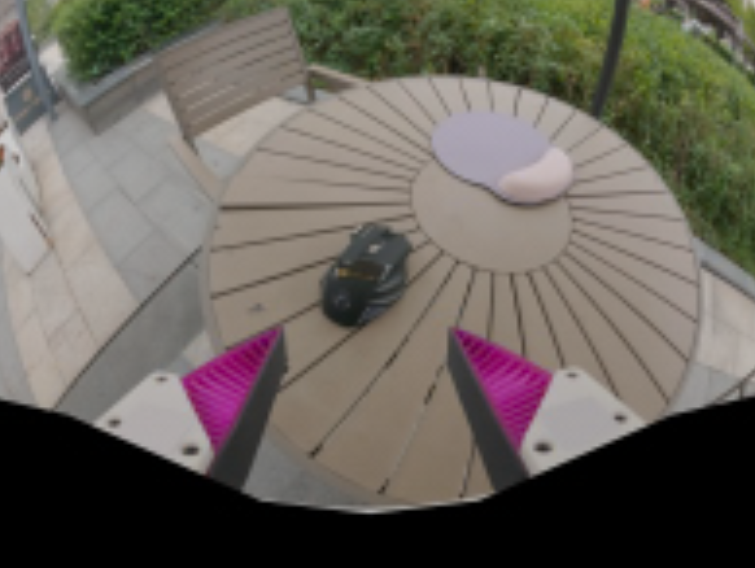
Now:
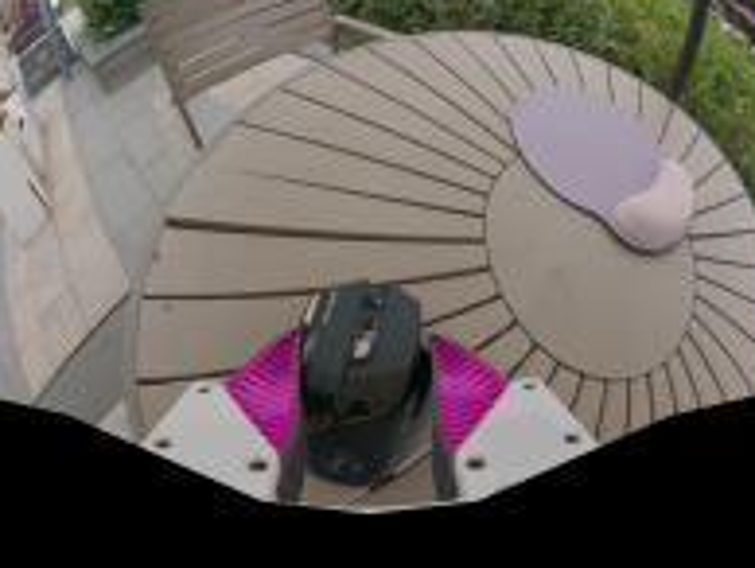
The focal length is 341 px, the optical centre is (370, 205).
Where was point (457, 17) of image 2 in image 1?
[414, 53]
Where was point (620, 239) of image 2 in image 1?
[501, 197]
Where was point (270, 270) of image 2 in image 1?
[291, 226]
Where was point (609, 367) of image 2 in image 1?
[493, 265]
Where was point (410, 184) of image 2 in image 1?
[367, 178]
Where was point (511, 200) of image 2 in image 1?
[427, 182]
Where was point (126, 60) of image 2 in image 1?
[113, 101]
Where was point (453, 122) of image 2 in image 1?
[393, 141]
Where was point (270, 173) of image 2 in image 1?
[284, 177]
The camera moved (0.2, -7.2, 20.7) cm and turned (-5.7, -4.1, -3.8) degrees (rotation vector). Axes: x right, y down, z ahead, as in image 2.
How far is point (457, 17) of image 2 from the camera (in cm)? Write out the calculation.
In image 1: (414, 53)
Lens distortion: too large to triangulate
Depth by eye ≈ 163.9 cm
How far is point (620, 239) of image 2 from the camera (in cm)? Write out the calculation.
In image 1: (501, 197)
Lens distortion: too large to triangulate
Depth by eye ≈ 24.3 cm
